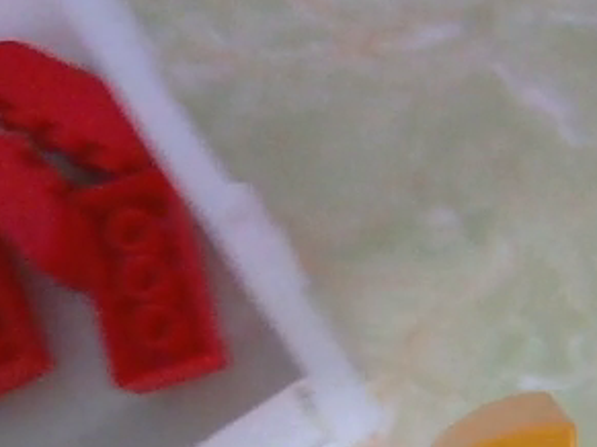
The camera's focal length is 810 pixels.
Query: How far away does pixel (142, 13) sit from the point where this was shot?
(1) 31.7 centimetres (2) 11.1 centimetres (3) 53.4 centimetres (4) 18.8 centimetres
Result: 1
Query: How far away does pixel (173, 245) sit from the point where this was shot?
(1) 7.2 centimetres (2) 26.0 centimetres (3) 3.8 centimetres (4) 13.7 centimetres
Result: 2
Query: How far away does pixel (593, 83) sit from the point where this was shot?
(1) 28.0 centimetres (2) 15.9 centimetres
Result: 1
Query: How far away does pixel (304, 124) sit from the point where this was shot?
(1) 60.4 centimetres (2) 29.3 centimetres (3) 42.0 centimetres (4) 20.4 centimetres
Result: 2
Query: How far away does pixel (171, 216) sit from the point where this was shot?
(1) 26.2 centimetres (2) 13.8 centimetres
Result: 1
